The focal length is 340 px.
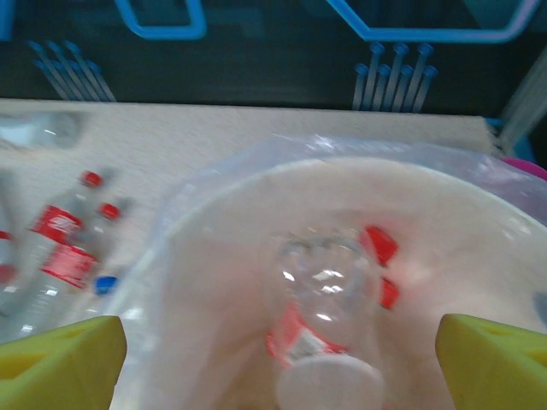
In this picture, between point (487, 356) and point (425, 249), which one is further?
point (425, 249)

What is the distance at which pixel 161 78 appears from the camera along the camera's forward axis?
2.072ft

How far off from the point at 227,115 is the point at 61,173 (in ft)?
1.070

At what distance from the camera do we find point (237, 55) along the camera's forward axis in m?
0.570

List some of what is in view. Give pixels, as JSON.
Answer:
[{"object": "red-labelled bottle", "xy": [320, 290]}]

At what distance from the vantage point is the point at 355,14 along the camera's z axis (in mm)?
487

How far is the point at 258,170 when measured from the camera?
0.649 ft

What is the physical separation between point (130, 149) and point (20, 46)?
27.3 cm

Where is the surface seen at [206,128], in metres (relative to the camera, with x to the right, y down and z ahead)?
(-0.130, -0.152, 0.638)

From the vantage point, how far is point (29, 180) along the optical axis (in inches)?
23.93

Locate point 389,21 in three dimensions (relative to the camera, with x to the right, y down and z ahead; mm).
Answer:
(169, -275, 488)

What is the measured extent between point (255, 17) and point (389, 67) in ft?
0.762

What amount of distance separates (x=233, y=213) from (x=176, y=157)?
0.444 meters

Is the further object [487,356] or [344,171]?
[344,171]

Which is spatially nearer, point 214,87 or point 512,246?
point 512,246

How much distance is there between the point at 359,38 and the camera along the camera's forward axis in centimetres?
51.6

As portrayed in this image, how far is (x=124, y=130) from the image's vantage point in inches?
25.73

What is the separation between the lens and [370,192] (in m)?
0.216
